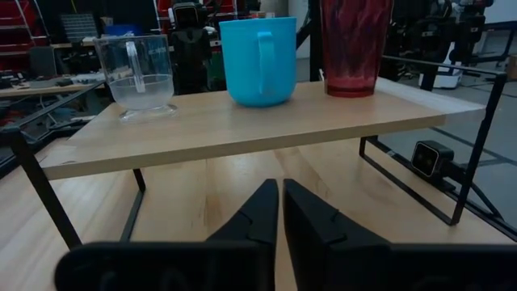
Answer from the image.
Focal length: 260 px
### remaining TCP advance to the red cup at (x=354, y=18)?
22.7 cm

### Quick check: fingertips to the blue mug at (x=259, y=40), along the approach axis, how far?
17.0 cm

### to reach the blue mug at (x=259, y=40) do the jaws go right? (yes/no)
No

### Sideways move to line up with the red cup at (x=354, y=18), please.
9.4 cm right

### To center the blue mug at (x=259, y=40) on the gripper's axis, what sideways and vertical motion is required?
1.1 cm left, then 6.7 cm up

